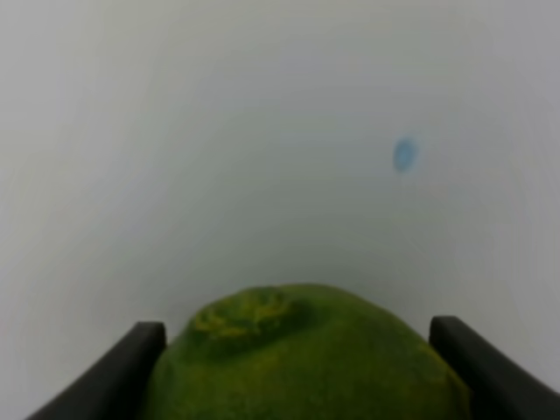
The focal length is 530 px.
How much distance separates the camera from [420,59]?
0.492 feet

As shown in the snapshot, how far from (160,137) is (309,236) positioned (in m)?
0.051

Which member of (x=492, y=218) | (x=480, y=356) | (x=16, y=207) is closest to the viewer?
(x=480, y=356)

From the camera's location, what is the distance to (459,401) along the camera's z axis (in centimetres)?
9.5

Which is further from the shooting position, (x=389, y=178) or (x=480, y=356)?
(x=389, y=178)

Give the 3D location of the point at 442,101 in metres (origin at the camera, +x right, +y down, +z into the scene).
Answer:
(0.047, -0.033, 0.154)

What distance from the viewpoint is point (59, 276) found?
0.142 metres

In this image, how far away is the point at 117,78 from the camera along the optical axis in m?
0.133

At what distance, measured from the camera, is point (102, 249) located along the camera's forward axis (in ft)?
0.468

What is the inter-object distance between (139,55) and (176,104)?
0.015m

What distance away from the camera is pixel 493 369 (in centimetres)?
9.1

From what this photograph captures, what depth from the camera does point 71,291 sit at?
0.143 metres

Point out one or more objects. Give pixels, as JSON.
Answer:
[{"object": "citrus", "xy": [297, 359]}]

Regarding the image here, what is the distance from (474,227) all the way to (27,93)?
0.133 meters

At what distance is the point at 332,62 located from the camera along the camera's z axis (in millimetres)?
145

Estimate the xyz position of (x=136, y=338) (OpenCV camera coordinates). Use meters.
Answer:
(-0.029, 0.025, 0.107)

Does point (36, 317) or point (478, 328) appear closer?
point (36, 317)

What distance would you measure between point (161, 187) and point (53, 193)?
0.088ft
